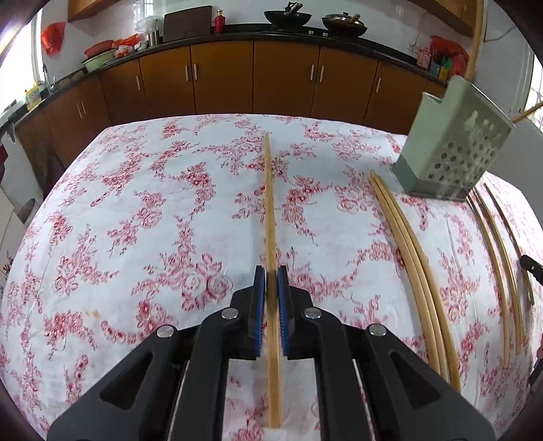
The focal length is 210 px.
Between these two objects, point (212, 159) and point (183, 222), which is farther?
point (212, 159)

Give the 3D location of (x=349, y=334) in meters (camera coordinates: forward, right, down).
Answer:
(0.067, 0.030, 0.043)

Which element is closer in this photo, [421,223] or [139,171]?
[421,223]

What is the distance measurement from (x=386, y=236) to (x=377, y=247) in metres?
0.02

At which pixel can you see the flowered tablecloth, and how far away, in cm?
(135, 221), 14.9 cm

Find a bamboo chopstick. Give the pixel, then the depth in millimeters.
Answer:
(270, 203), 160 millimeters

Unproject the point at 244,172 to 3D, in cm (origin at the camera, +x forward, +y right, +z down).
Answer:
(19.3, -2.5, -4.5)

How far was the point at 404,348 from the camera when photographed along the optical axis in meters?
0.05

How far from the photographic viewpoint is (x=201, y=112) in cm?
120.0

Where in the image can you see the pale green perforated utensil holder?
(455, 150)

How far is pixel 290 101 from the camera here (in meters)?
1.15

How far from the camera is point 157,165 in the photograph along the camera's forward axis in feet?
0.65

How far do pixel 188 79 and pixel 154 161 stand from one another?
1.20m

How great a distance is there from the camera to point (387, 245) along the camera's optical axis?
149 mm

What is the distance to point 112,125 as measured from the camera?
116.4cm

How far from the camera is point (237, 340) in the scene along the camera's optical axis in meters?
0.07

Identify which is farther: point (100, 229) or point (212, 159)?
point (212, 159)

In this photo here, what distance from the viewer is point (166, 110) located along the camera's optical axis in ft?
3.79

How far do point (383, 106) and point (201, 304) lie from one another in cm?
151.1

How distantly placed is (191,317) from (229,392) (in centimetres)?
5.0
